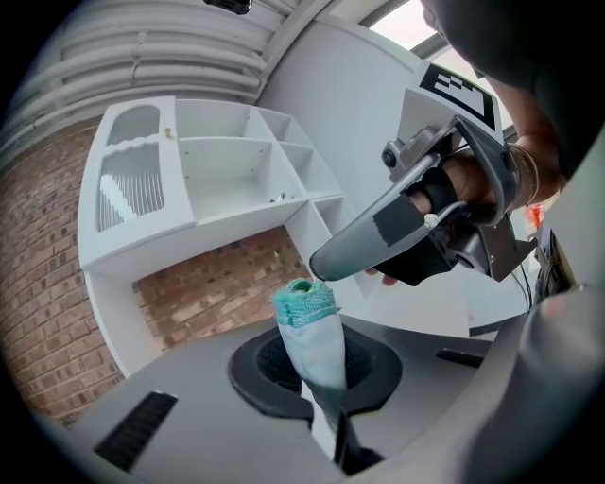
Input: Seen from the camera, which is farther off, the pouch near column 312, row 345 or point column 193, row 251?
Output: point column 193, row 251
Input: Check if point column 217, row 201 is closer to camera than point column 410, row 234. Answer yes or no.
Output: no
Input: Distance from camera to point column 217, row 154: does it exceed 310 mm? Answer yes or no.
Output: yes
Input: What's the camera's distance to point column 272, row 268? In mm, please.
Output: 706 mm
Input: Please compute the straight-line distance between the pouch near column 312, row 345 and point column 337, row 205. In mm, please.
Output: 774 mm
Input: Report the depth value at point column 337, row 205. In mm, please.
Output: 780 mm
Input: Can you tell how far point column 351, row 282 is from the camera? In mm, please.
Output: 561 mm
